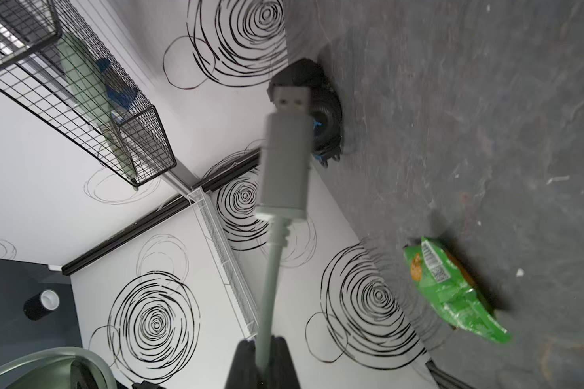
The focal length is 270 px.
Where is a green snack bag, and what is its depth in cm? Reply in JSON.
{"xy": [447, 286], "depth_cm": 32.6}
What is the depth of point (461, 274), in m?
0.315
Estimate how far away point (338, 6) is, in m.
0.334
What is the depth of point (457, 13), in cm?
20.0
